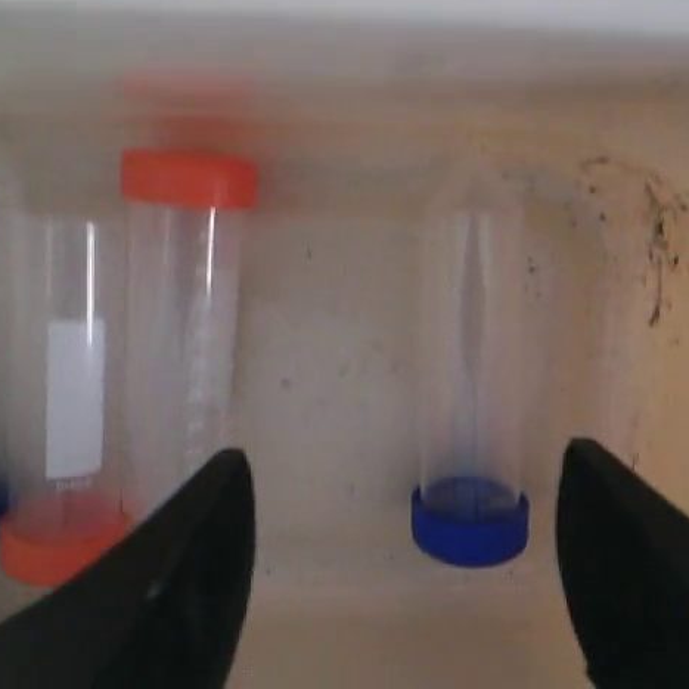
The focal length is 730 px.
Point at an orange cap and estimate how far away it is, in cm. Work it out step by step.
Pixel: (163, 176)
Endpoints: (121, 172), (256, 185)
Size in the image = √((256 − 121)² + (185 − 172)²) = 136 px
True size ≈ 3.5 cm
Distance from the camera = focal length × true size / size in the image = 730 × 3.5 / 136 = 18.8 cm
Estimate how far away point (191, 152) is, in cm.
19.8
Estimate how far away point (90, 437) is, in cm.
21.4
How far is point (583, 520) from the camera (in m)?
0.10
